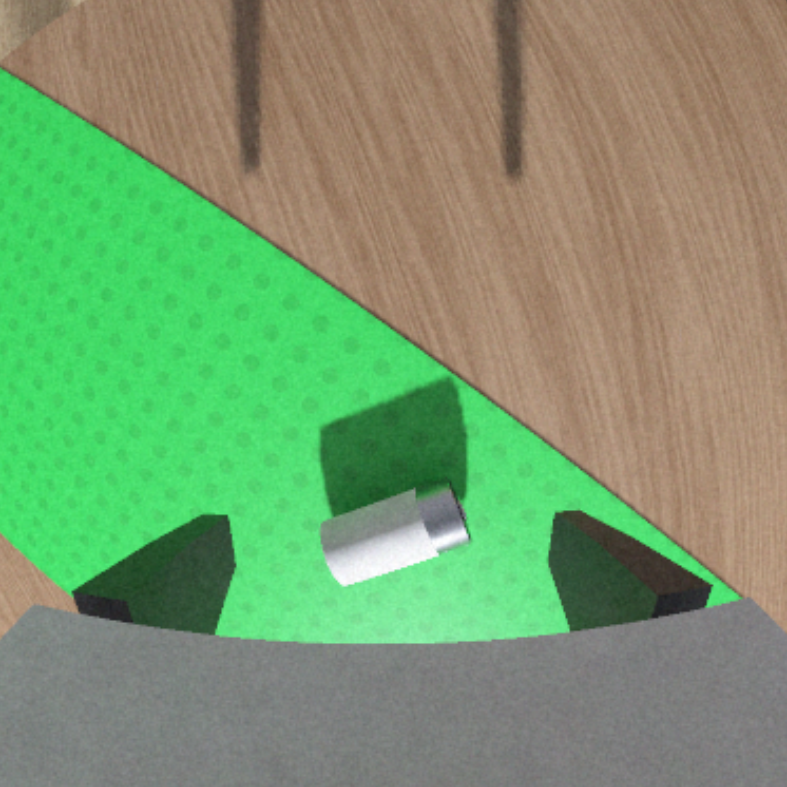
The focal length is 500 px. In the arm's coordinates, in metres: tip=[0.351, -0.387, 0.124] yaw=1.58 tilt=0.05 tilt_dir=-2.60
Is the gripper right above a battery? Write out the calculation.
Battery: pixel (395, 532)
Spot straight below the gripper: (395, 462)
Gap right in the image ≈ 0.000 m
Gap up in the image ≈ -0.017 m
Image right, in the arm's axes = (cos(yaw), sin(yaw)) = (cos(1.58), sin(1.58)) = (-0.009, 1.000)
Image up, in the arm's axes = (-sin(yaw), cos(yaw)) = (-1.000, -0.009)
Move = gap right · image right + gap up · image up = 0.000 · (-0.009, 1.000) + (-0.017) · (-1.000, -0.009) = (0.017, 0.000) m
Target = tip + move = (0.351, -0.387) + (0.017, 0.000) = (0.368, -0.387) m
Length of the move = √(0.017² + 0.000²) = 0.017 m
Lined up (within 0.02 m)? 0.017 < 0.02, so yes
